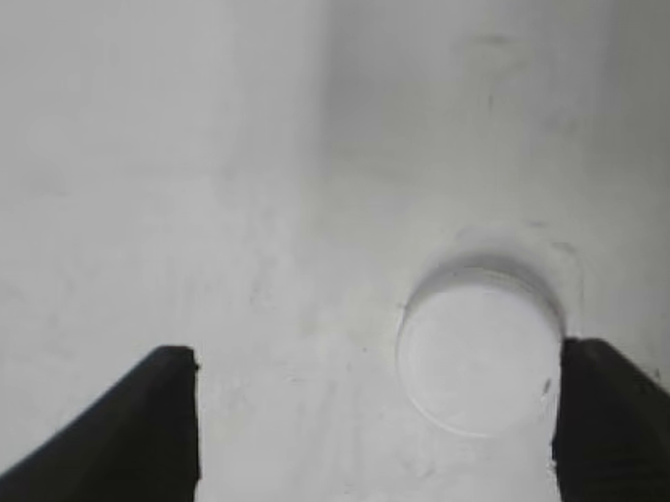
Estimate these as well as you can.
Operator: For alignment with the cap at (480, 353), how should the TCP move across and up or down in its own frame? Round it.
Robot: right: 3 centimeters, down: 3 centimeters
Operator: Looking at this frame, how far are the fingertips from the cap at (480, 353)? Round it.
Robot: 7 centimeters
